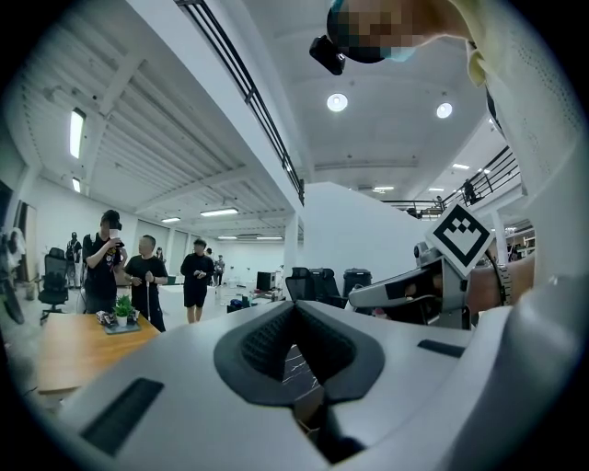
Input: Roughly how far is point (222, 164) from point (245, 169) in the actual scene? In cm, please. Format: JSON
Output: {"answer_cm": 40}
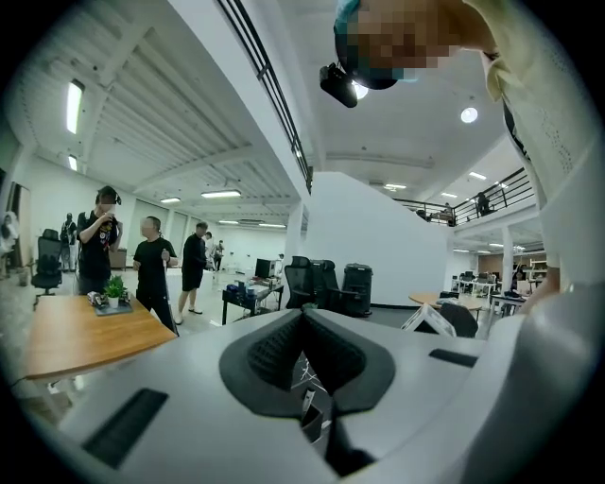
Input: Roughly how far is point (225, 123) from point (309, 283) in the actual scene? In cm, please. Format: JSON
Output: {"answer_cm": 270}
